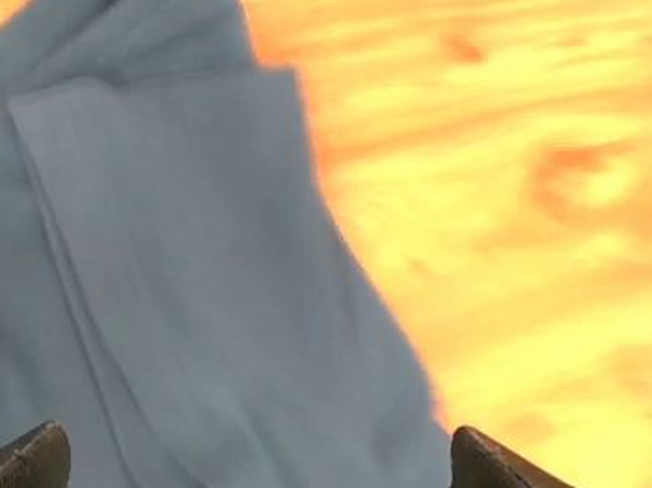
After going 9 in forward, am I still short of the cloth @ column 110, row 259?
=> Nope.
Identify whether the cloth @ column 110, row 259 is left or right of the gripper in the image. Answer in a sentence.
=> In the photo, the cloth @ column 110, row 259 is found to the left of the gripper.
